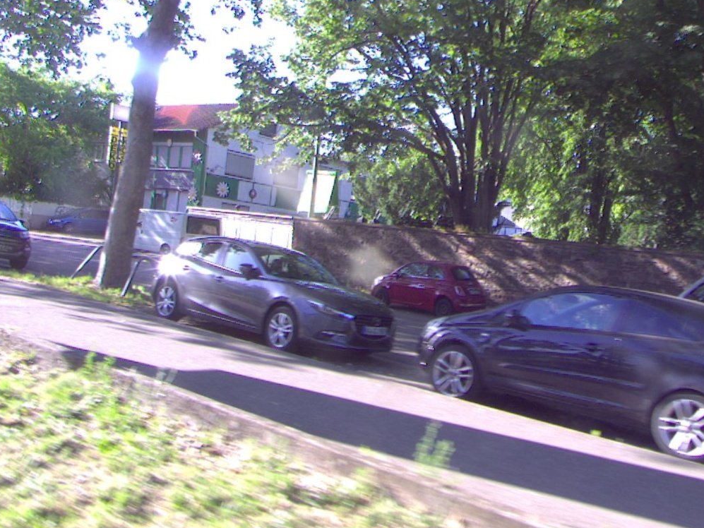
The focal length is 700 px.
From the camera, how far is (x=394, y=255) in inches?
927

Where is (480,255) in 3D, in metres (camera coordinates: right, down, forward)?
(3.99, -0.25, 21.17)

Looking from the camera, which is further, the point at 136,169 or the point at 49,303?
the point at 136,169

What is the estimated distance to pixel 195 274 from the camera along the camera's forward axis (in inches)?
431

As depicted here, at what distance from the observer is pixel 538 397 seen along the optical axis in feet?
22.3

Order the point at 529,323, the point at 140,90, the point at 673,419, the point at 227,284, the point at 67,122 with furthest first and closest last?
1. the point at 67,122
2. the point at 140,90
3. the point at 227,284
4. the point at 529,323
5. the point at 673,419

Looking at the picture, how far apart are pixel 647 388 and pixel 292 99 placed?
59.2ft

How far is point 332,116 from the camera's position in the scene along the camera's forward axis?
21769mm

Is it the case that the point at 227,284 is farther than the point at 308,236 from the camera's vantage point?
No

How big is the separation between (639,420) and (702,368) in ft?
2.59

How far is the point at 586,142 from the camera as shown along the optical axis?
2889cm

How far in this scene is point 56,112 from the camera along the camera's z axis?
44.5 meters

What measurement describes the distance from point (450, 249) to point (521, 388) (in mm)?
15133

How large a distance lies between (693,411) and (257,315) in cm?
599

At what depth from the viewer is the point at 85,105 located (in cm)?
4758

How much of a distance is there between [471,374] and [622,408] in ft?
5.32

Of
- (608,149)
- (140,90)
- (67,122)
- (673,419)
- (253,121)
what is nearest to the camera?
(673,419)

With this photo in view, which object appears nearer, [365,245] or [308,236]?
[365,245]

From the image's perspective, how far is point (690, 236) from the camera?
17.9 m

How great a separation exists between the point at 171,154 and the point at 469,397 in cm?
4084

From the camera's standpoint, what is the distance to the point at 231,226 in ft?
108

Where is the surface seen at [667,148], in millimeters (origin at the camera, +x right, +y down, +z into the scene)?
(8894, -3149, 18688)

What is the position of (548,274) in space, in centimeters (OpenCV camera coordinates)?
(568, 31, 1956)
